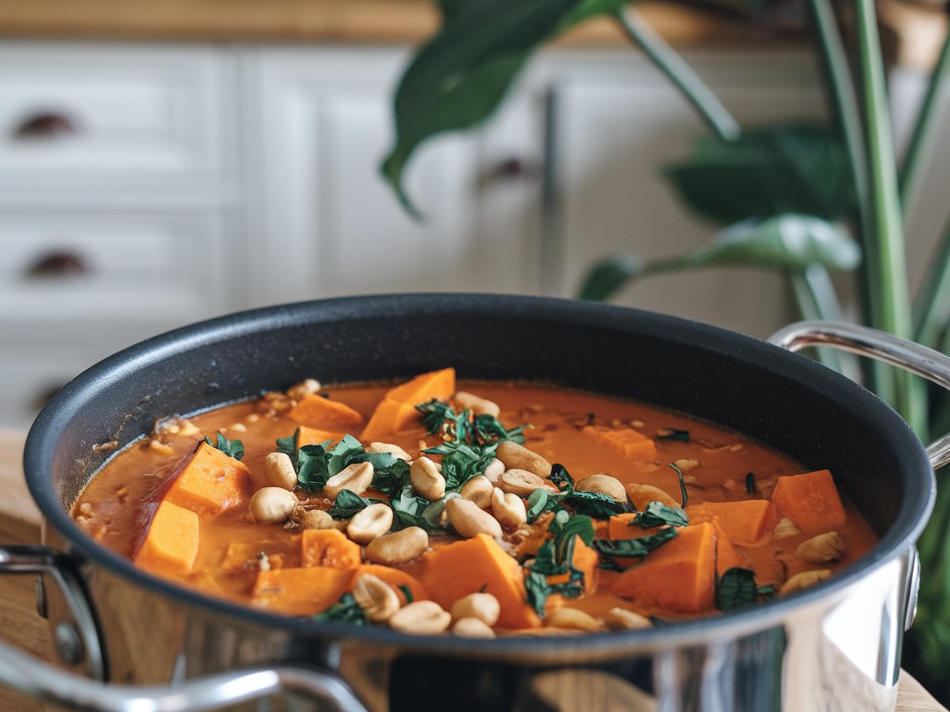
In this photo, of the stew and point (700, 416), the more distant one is point (700, 416).
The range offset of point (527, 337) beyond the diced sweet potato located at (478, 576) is 14 cm.
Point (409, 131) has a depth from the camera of 78 cm.
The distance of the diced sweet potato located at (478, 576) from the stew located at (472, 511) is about 4 cm.
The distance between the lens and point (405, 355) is 65 cm.
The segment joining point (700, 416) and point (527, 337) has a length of 7 cm.
